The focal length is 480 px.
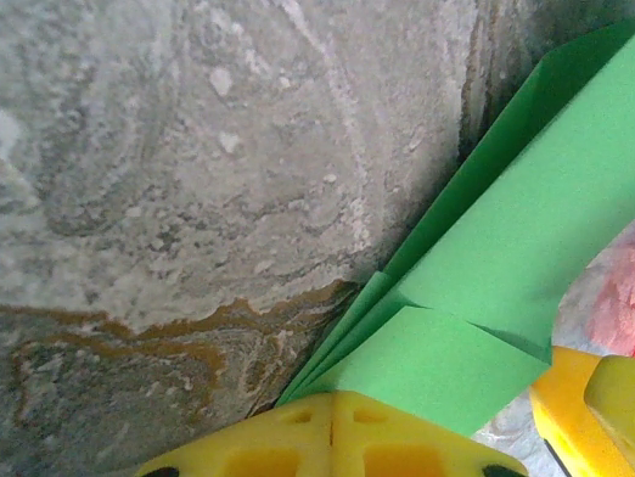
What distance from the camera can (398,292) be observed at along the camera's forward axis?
0.084 meters

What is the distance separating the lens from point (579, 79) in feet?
0.261

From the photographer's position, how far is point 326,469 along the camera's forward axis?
0.063 meters

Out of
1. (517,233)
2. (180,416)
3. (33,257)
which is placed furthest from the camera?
(517,233)

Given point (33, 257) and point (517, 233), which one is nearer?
point (33, 257)

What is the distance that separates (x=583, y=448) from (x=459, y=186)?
0.356ft

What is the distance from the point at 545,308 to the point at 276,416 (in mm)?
87

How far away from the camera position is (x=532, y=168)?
0.084 metres

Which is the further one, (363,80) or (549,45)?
(549,45)

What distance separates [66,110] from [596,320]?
8.55 inches

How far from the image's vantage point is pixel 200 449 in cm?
6.8

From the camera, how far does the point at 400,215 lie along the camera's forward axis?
0.082m

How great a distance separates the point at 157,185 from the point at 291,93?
0.063 ft

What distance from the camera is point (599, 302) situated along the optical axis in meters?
0.191

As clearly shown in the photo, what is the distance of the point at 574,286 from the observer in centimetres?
16.1

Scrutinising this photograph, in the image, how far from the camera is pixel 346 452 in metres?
0.066

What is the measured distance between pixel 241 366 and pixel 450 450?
3.3 centimetres

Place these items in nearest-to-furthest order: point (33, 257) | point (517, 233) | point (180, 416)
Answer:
point (33, 257) → point (180, 416) → point (517, 233)

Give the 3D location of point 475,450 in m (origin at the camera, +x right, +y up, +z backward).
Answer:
(0.022, -0.030, -0.066)

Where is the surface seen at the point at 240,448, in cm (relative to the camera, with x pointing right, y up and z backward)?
(-1.1, -3.1, -6.9)

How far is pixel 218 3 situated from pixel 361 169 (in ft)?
0.103

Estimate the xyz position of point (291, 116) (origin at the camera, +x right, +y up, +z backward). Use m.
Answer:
(-0.003, 0.015, -0.059)

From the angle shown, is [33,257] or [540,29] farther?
[540,29]
